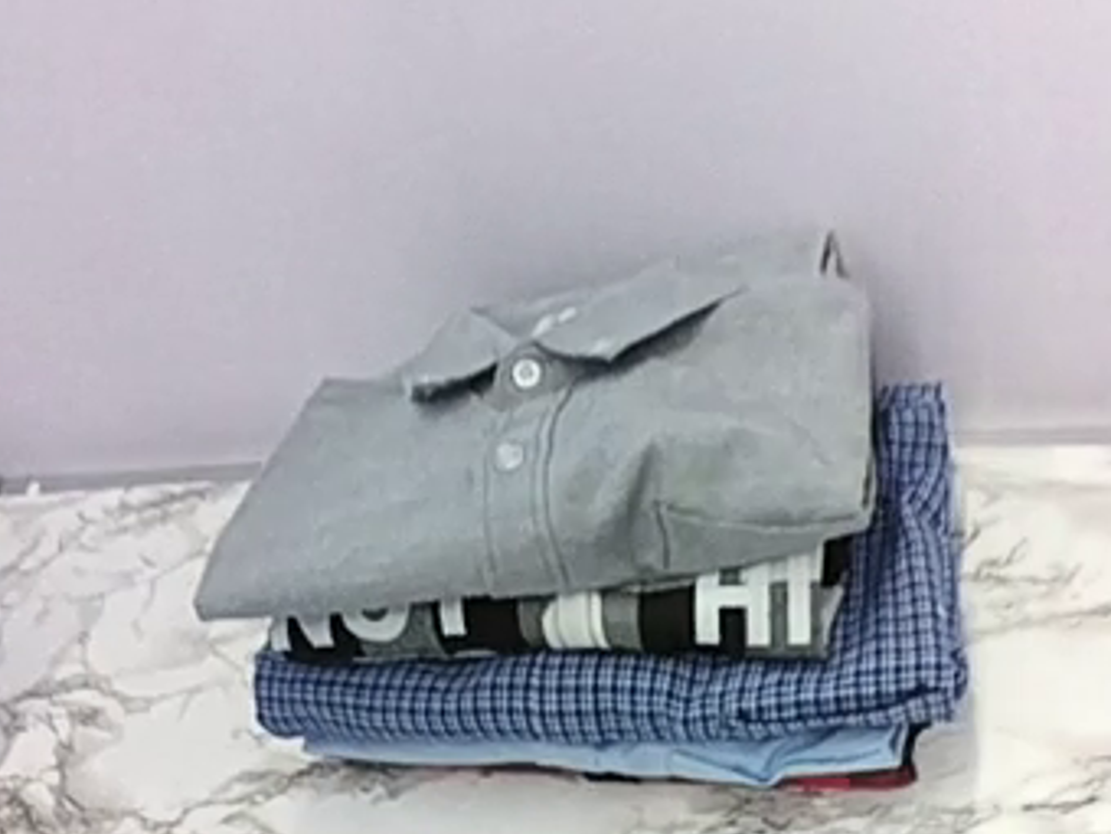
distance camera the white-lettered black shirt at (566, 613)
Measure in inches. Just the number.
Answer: 16.5
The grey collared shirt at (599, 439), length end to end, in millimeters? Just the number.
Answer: 277
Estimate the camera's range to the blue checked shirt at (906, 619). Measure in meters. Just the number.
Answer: 0.406
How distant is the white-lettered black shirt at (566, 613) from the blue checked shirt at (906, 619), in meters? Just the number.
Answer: 0.126
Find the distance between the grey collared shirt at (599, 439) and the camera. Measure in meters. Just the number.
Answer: 0.411
